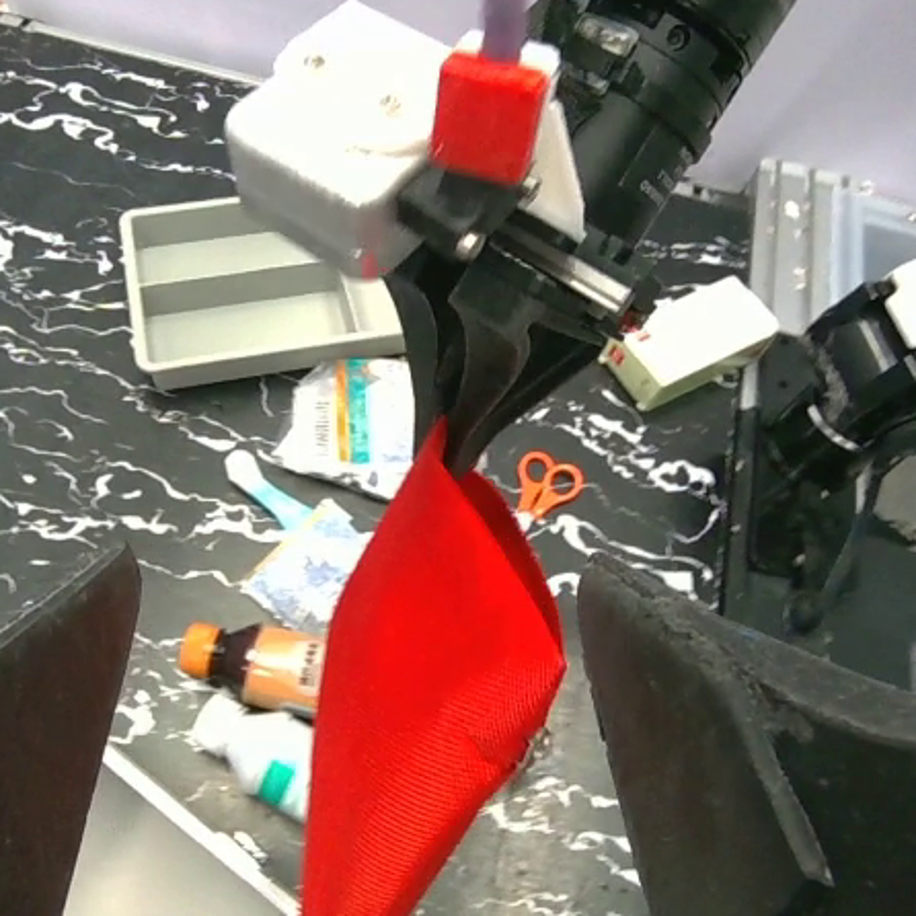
Sweeping your eyes across this photo in one direction, from which side, left or right, should you start so that the red fabric first-aid pouch is seen before the orange-capped brown bottle at (270, 664)? right
On a mirror-reversed display of this view, which side of the orange-capped brown bottle at (270, 664) would the red fabric first-aid pouch show up on, right or left? left
If I tell someone to run a cable straight from the camera to one object, which needs less cable, the red fabric first-aid pouch or the orange-capped brown bottle at (270, 664)? the red fabric first-aid pouch
